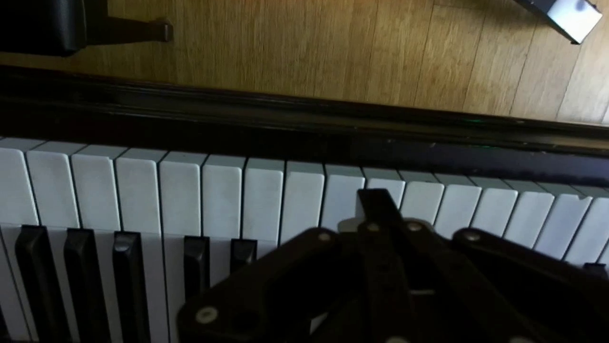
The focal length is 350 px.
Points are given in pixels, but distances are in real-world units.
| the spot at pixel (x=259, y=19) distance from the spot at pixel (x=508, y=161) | 30.0in |
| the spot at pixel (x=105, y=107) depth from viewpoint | 7.9in |
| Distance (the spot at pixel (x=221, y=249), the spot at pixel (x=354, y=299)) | 5.5in |
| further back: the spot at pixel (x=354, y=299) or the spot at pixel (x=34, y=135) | The spot at pixel (x=34, y=135) |
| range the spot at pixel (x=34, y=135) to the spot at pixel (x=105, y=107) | 1.7in |
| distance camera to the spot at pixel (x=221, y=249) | 8.5in |
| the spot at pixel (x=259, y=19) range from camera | 33.3in |
